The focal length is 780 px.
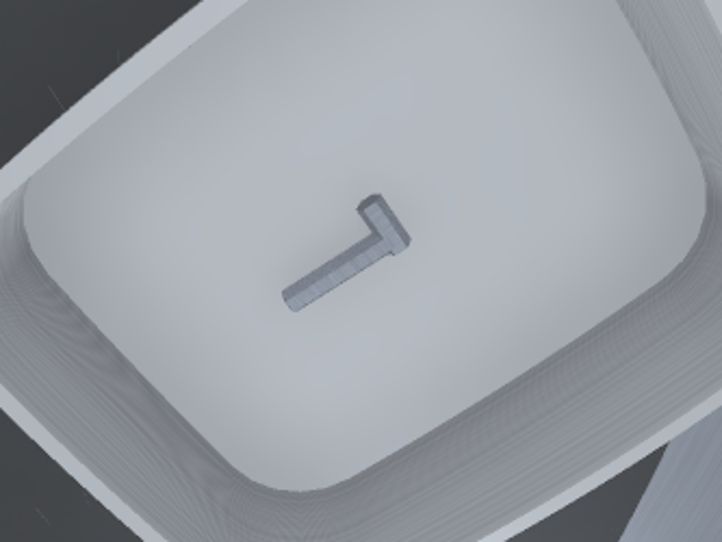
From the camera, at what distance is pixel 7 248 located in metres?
0.192

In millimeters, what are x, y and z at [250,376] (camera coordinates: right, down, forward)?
(-33, 32, 233)

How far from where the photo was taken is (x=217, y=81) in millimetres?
196

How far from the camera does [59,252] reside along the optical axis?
211 millimetres

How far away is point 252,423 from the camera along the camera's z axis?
241 mm

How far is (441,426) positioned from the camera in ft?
0.810

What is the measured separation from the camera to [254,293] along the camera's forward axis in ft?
0.729

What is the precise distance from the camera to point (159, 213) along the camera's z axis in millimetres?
209

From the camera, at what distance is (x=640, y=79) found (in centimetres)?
20.7

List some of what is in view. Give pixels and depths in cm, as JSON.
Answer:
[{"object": "hex key", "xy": [354, 256], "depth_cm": 21.3}, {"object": "bin", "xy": [508, 174], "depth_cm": 21.5}]
